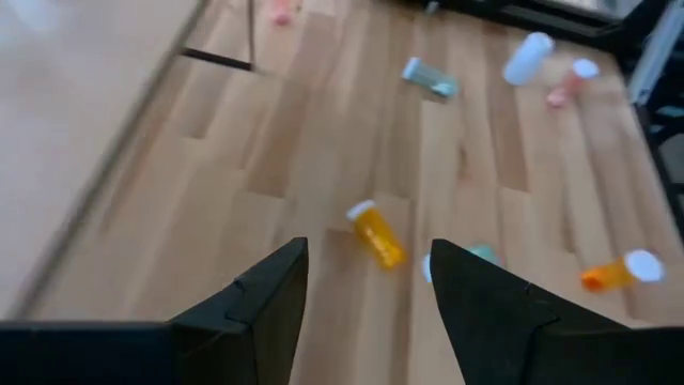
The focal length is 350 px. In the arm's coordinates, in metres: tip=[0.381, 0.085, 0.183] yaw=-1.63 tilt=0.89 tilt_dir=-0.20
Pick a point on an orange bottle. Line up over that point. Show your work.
Orange bottle: at (371, 226)
Going straight down, the gripper lands at: (316, 343)
Offset right in the picture ≈ 0.044 m
Offset up in the picture ≈ 0.098 m
Picture right, in the arm's axes = (cos(yaw), sin(yaw)) = (cos(-1.63), sin(-1.63)) = (-0.059, -0.998)
Picture up, in the arm's axes = (-sin(yaw), cos(yaw)) = (0.998, -0.059)
Move = offset right × picture right + offset up × picture up = 0.044 × (-0.059, -0.998) + 0.098 × (0.998, -0.059) = (0.095, -0.050) m
Target = tip + move = (0.381, 0.085) + (0.095, -0.050) = (0.476, 0.035) m
Distance to move = √(0.095² + (-0.050)²) = 0.107 m
Lined up before the move (within 0.02 m)? 0.107 ≥ 0.02, so no
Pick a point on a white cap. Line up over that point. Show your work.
White cap: at (644, 266)
Going straight down, the gripper lands at: (316, 343)
Offset right in the picture ≈ 0.276 m
Offset up in the picture ≈ 0.057 m
Picture right, in the arm's axes = (cos(yaw), sin(yaw)) = (cos(-1.63), sin(-1.63)) = (-0.059, -0.998)
Picture up, in the arm's axes = (-sin(yaw), cos(yaw)) = (0.998, -0.059)
Move = offset right × picture right + offset up × picture up = 0.276 × (-0.059, -0.998) + 0.057 × (0.998, -0.059) = (0.041, -0.279) m
Target = tip + move = (0.381, 0.085) + (0.041, -0.279) = (0.422, -0.194) m
Distance to move = √(0.041² + (-0.279)²) = 0.282 m
Lined up before the move (within 0.02 m)? 0.282 ≥ 0.02, so no
